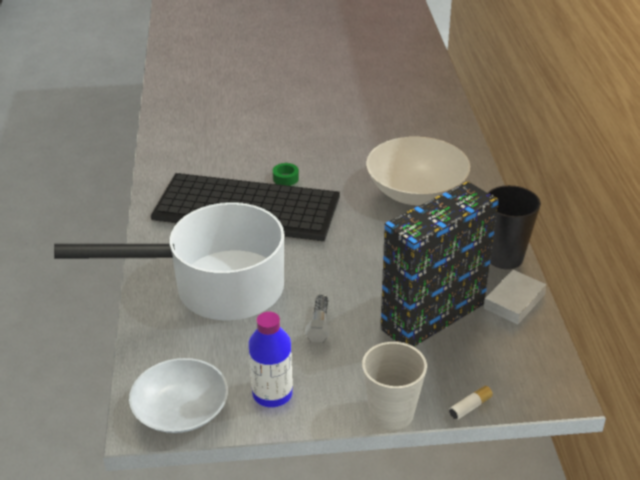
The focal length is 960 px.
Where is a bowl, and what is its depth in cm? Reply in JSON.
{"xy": [178, 395], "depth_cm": 131.1}
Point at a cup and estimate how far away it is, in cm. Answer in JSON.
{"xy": [513, 227], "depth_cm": 145.7}
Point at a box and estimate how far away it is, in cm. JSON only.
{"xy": [436, 263], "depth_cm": 131.5}
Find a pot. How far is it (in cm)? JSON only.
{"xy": [213, 250], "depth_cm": 155.0}
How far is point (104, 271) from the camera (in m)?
2.529
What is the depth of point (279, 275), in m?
1.449
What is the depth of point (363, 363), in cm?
123.1
